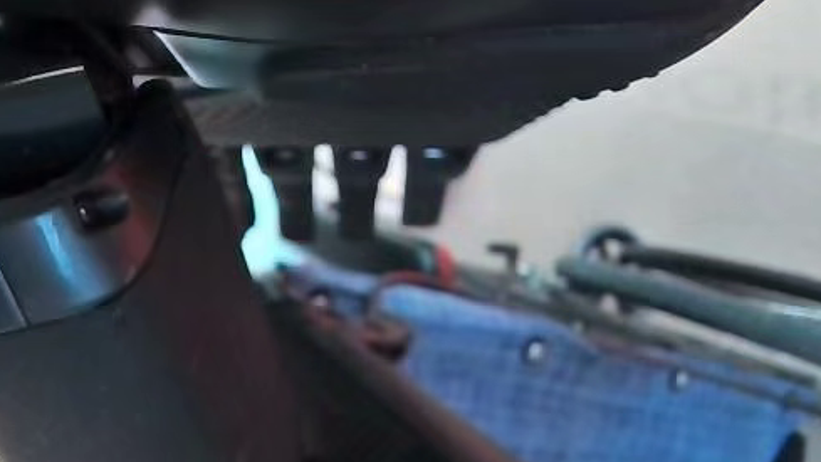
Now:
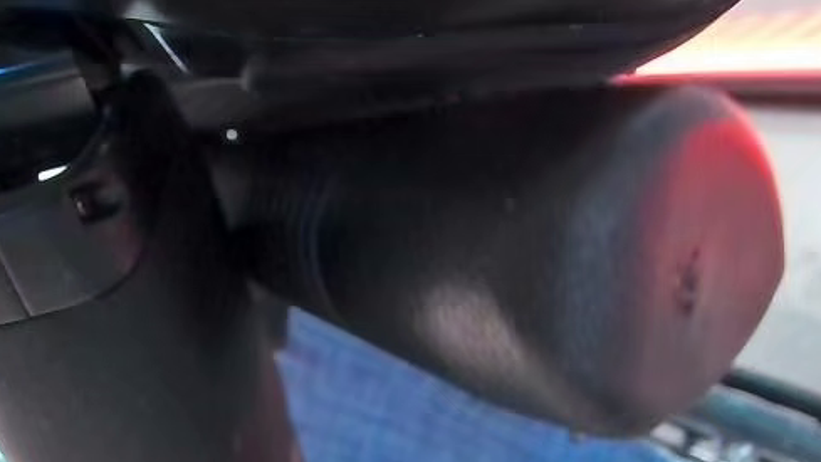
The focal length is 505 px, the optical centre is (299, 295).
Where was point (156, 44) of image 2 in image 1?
on the gripper
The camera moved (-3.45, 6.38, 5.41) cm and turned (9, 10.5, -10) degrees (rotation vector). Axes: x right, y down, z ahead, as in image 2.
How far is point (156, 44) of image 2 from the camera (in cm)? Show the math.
In image 1: it moves with the camera, so can't triangulate
Depth ≈ 6.2 cm
